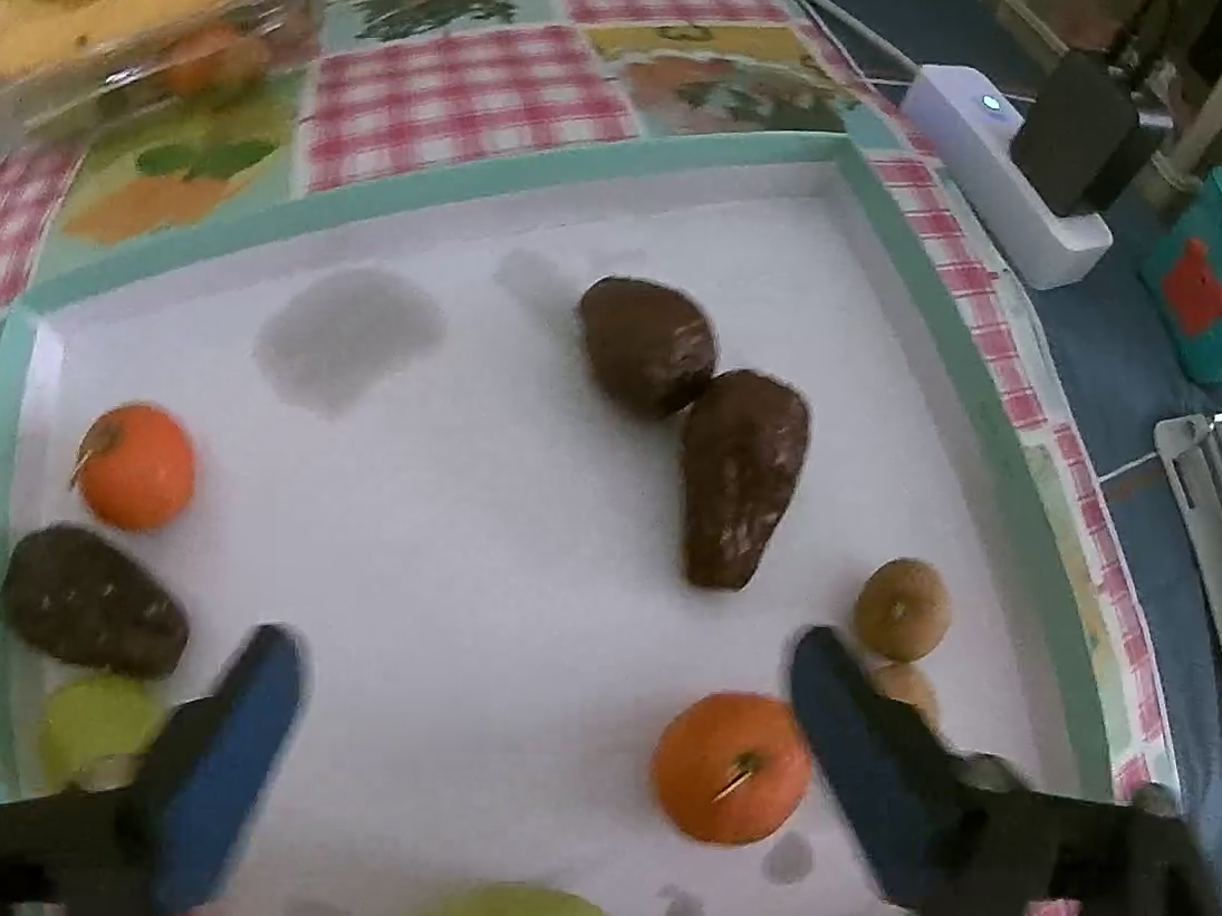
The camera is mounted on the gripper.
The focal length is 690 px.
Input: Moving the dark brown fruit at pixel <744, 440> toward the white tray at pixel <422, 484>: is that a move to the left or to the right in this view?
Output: Left.
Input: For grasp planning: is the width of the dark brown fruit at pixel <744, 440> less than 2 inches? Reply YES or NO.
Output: YES.
